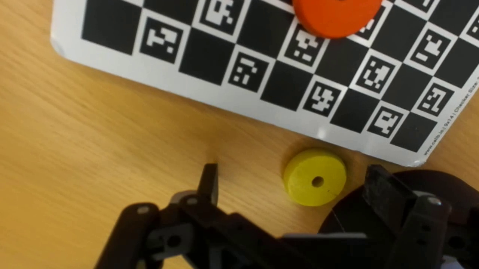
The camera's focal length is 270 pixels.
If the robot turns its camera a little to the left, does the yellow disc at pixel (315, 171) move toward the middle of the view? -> No
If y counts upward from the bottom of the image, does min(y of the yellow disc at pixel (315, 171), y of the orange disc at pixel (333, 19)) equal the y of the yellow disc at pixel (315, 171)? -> Yes
